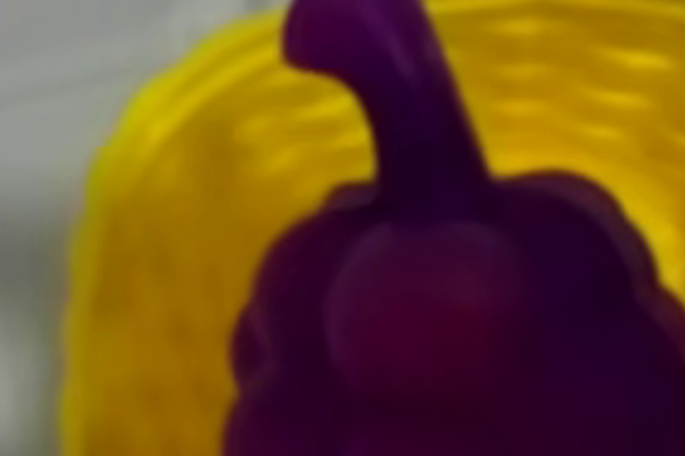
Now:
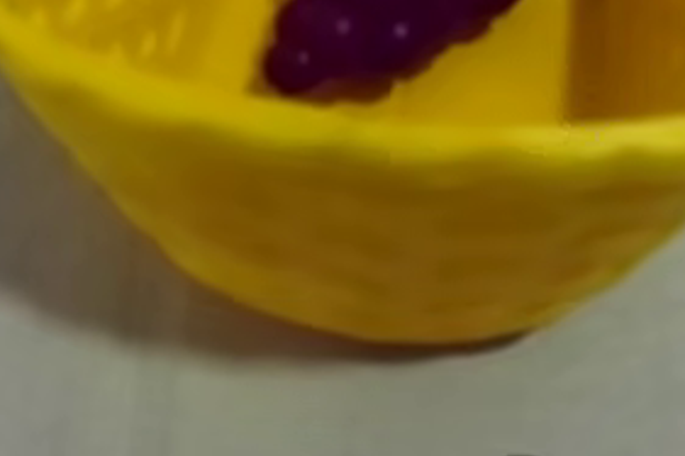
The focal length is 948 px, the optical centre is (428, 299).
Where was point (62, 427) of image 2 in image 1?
out of view
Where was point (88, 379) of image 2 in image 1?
out of view
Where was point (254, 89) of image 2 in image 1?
out of view
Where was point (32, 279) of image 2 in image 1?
out of view
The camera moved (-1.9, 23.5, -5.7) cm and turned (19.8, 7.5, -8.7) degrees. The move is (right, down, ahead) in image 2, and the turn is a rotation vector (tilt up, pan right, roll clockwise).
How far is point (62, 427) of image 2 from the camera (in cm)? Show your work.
In image 1: out of view, so can't triangulate
Depth: about 24.7 cm
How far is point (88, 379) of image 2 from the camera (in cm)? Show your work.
In image 1: out of view, so can't triangulate
Depth: about 25.4 cm
